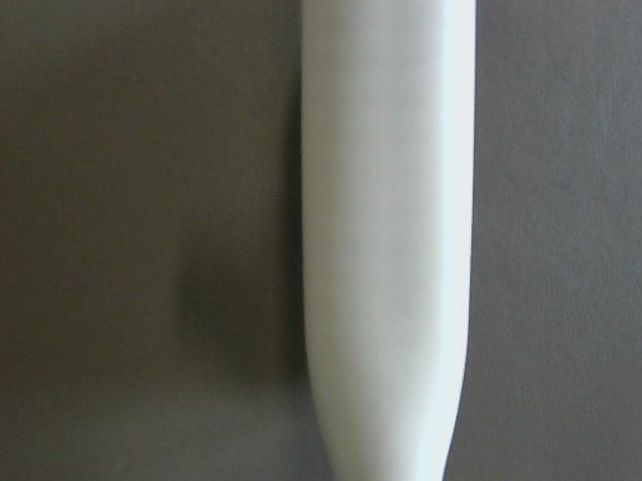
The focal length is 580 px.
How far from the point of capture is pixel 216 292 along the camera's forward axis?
0.200m

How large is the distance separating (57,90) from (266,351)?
0.113m

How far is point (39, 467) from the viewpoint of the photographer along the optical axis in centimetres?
20.5

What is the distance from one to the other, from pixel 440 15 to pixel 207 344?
0.134m

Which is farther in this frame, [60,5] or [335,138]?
[60,5]

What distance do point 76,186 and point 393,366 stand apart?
0.140 meters

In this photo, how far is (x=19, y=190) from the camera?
20.0 cm

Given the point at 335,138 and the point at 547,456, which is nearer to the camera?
the point at 335,138

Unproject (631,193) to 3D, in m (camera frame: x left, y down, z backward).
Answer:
(-0.104, -0.016, -0.194)

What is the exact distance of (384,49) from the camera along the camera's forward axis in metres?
0.109

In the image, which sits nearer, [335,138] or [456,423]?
[335,138]

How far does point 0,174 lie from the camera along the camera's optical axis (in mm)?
200

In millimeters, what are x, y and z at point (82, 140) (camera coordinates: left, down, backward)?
(80, -34, -199)

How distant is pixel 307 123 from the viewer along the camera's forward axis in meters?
0.118

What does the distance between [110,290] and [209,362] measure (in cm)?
4.2

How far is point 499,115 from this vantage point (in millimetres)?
194

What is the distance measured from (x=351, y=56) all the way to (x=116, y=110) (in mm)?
115

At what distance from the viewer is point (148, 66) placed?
196 millimetres

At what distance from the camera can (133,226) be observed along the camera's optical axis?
200 millimetres

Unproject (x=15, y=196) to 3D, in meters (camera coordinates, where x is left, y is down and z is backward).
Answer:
(0.104, -0.015, -0.201)

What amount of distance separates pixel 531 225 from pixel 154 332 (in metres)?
0.133
